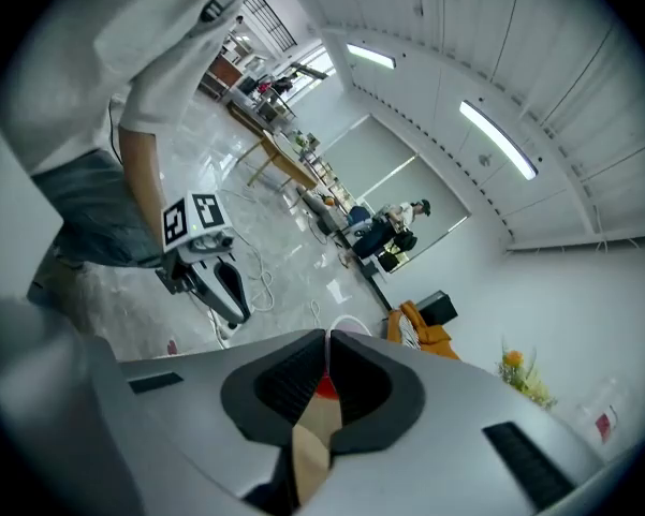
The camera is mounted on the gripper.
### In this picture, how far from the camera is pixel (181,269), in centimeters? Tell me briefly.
About 20 cm from the camera.

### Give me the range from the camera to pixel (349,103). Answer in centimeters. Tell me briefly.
348 cm.

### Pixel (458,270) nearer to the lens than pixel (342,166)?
Yes

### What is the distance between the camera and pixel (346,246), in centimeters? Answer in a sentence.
That's 351 cm.

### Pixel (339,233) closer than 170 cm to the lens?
No

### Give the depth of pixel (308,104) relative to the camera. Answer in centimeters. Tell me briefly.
Looks like 400 cm.

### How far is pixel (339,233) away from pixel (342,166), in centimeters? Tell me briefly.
About 182 cm apart.

